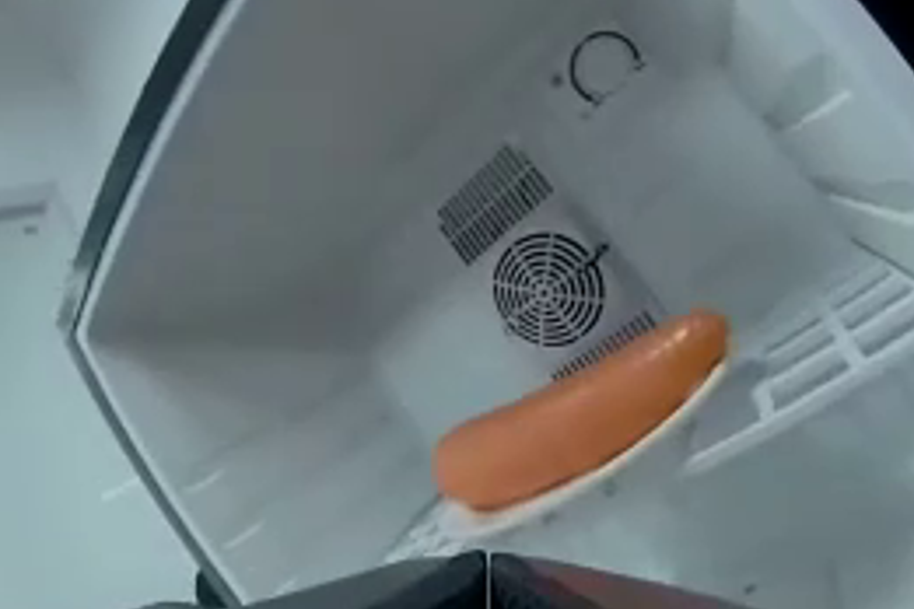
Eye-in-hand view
I'd like to know the width of the sausage. Report lengths in m. -> 0.040
Estimate the camera's range to the sausage. Report lengths in m. -> 0.219
